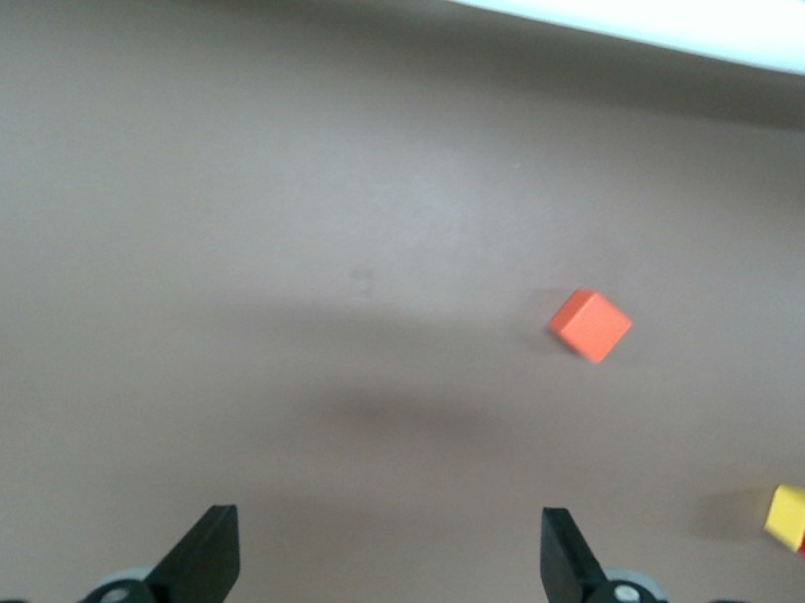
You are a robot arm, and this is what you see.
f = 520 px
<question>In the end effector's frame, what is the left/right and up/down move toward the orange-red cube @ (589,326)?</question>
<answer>Shift 0.167 metres right and 0.032 metres up.</answer>
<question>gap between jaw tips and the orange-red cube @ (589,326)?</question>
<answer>That's about 0.372 metres.</answer>
